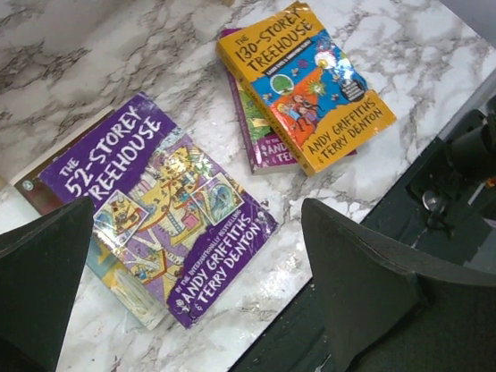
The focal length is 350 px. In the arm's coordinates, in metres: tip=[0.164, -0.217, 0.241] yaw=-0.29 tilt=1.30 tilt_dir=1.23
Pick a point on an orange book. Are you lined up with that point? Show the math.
Orange book: pixel (308, 86)
Spot straight below the gripper: (165, 264)
Error right in the image ≈ 0.158 m
Error up in the image ≈ 0.211 m
Image right, in the arm's axes = (cos(yaw), sin(yaw)) = (cos(-0.29), sin(-0.29)) = (0.958, -0.286)
Image up, in the arm's axes = (-sin(yaw), cos(yaw)) = (0.286, 0.958)
Move = error right × image right + error up × image up = 0.158 × (0.958, -0.286) + 0.211 × (0.286, 0.958) = (0.212, 0.157) m
New position = tip + move = (0.164, -0.217) + (0.212, 0.157) = (0.376, -0.060) m
Length of the move = √(0.212² + 0.157²) = 0.264 m
Lined up (within 0.02 m)? 0.264 ≥ 0.02, so no
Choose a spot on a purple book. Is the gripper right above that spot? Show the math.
Purple book: pixel (165, 211)
Spot straight below the gripper: (165, 264)
Error right in the image ≈ -0.002 m
Error up in the image ≈ 0.049 m
Image right, in the arm's axes = (cos(yaw), sin(yaw)) = (cos(-0.29), sin(-0.29)) = (0.958, -0.286)
Image up, in the arm's axes = (-sin(yaw), cos(yaw)) = (0.286, 0.958)
Move = error right × image right + error up × image up = -0.002 × (0.958, -0.286) + 0.049 × (0.286, 0.958) = (0.012, 0.048) m
New position = tip + move = (0.164, -0.217) + (0.012, 0.048) = (0.176, -0.169) m
Length of the move = √(0.012² + 0.048²) = 0.049 m
Lined up (within 0.02 m)? 0.049 ≥ 0.02, so no
